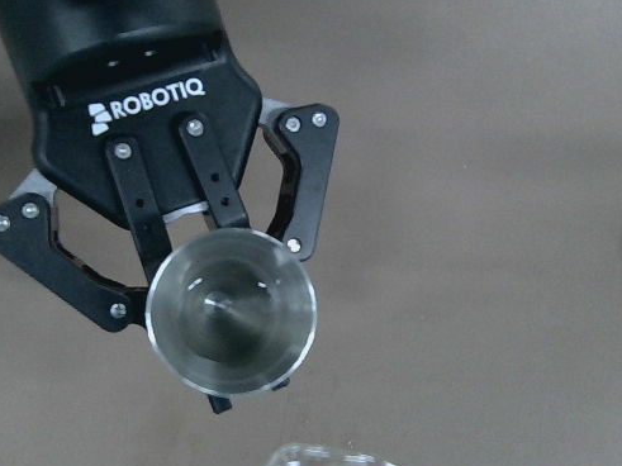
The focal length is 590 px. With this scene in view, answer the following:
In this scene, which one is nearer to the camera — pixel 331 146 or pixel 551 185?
pixel 331 146

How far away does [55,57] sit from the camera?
175mm

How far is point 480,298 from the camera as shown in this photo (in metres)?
0.406

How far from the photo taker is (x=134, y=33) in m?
0.175

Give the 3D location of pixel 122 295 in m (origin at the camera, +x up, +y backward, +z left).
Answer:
(-0.021, -0.196, 0.064)

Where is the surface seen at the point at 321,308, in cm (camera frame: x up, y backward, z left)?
(-5.0, -39.0, -0.7)

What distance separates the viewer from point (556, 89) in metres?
0.462

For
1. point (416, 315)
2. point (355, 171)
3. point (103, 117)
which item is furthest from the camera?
point (355, 171)

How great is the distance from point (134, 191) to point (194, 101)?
38mm

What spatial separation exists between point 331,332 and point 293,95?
0.575 feet

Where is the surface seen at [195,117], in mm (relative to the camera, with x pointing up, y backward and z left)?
(39, -199, 39)

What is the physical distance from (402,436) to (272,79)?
0.266 meters

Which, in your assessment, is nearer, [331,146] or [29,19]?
[29,19]

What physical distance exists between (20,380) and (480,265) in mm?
312

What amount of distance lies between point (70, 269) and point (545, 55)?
0.410 m

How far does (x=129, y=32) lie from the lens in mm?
175

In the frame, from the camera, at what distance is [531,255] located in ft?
1.375

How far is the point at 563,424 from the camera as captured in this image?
387 mm

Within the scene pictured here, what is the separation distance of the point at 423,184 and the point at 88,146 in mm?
279

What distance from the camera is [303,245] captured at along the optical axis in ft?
0.706

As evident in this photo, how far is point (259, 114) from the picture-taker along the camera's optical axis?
0.700 feet

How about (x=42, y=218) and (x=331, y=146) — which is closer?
(x=42, y=218)

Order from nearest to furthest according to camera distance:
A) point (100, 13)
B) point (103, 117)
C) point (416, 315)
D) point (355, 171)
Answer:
point (100, 13) < point (103, 117) < point (416, 315) < point (355, 171)
